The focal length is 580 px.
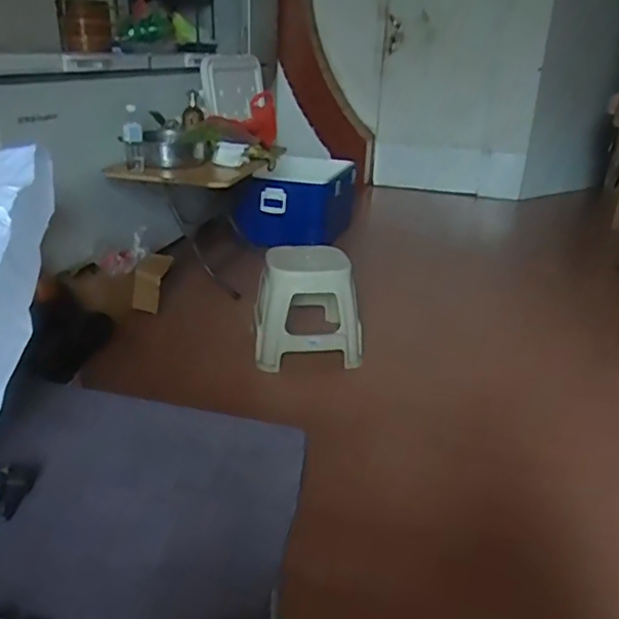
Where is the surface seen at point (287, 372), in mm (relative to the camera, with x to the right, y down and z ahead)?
(-63, 179, 1661)

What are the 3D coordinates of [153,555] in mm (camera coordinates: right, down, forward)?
(-112, 176, 418)

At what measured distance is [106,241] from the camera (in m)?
2.047

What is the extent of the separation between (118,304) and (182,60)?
1.015 m

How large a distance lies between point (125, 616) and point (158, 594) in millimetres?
24

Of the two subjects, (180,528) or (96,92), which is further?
(96,92)

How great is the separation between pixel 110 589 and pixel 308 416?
1.330 metres

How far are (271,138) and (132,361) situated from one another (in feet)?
4.515

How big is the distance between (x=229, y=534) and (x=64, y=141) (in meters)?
1.619

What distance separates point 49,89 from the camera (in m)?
1.639

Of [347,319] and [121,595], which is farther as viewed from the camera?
[347,319]

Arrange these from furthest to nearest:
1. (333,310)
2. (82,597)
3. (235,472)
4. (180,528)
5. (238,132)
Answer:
(238,132) → (333,310) → (235,472) → (180,528) → (82,597)

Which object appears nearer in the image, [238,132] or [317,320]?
[317,320]

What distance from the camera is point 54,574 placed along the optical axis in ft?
1.308

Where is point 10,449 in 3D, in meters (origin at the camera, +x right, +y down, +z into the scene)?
(-0.259, 0.121, 0.506)

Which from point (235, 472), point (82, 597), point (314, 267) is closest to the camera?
point (82, 597)

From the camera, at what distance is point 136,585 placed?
1.287 feet

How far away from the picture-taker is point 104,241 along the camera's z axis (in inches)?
80.60

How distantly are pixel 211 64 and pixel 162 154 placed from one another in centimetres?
74.7

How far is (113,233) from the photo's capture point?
79.87 inches

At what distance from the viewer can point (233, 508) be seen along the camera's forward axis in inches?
18.01

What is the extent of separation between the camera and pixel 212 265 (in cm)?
216.7

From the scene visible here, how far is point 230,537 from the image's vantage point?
1.415 feet
